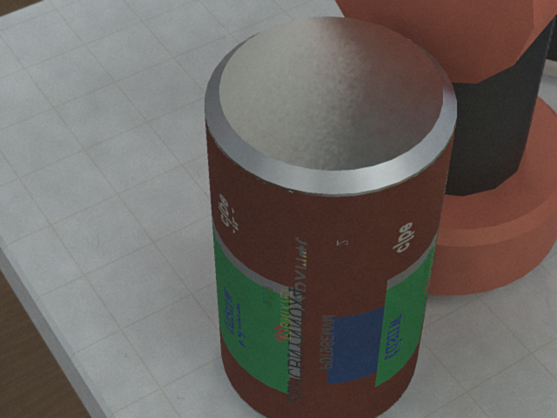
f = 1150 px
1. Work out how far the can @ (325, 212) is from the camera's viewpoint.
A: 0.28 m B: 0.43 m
A: 0.28 m
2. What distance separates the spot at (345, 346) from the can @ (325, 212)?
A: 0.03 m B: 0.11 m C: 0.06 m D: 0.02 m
C: 0.06 m
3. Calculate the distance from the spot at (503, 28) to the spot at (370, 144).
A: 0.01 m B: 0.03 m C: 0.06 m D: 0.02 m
C: 0.06 m
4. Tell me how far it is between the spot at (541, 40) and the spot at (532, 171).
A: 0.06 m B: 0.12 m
A: 0.06 m
